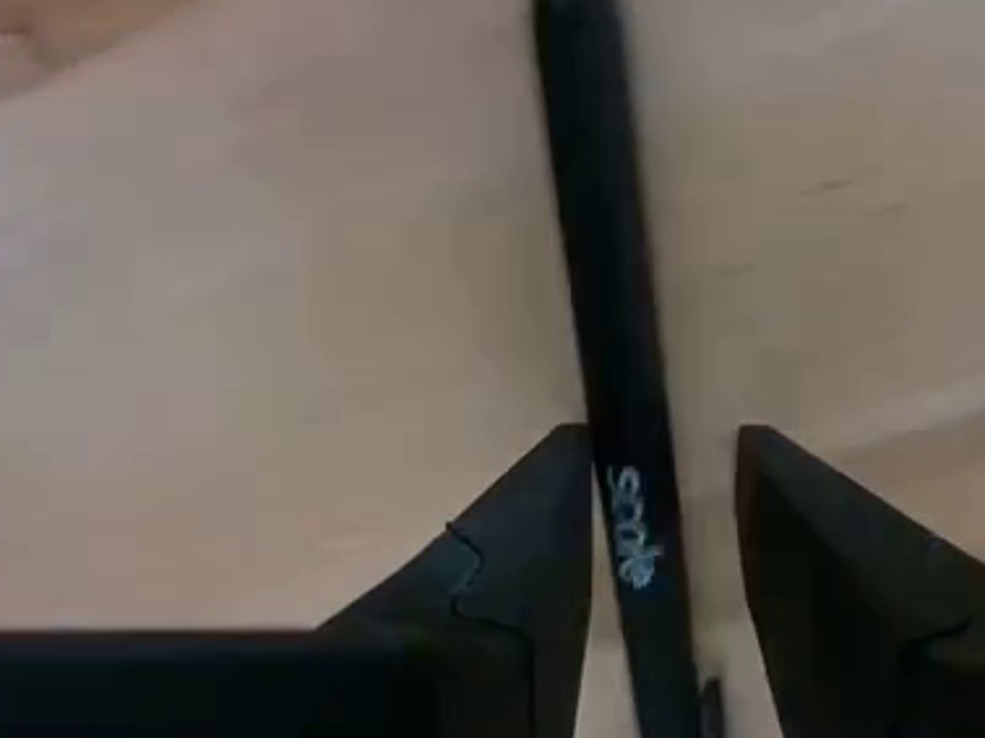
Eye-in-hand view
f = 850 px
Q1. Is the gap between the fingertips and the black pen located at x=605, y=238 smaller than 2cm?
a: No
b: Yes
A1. a

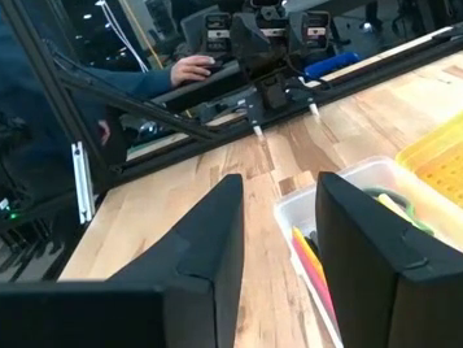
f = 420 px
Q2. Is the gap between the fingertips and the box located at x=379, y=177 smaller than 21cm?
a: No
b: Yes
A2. a

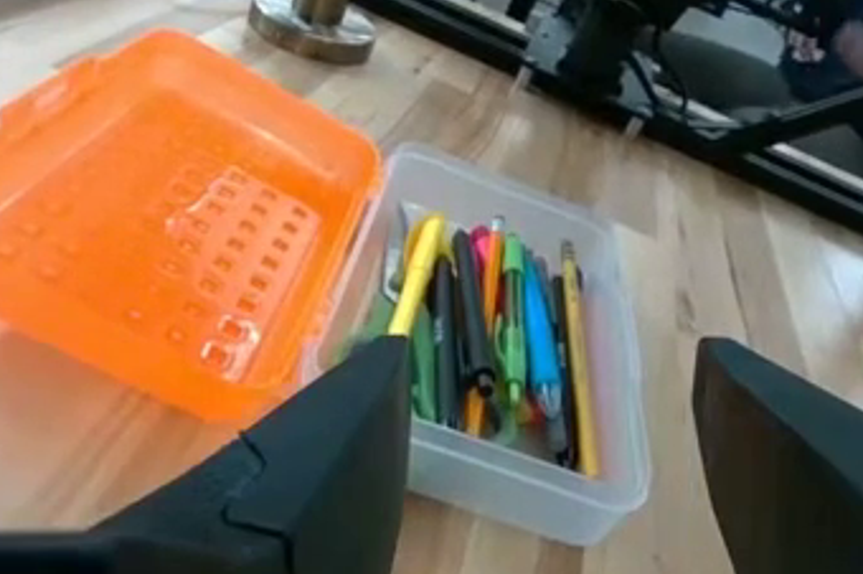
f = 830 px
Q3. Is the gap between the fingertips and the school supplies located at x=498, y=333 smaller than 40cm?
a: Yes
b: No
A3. a

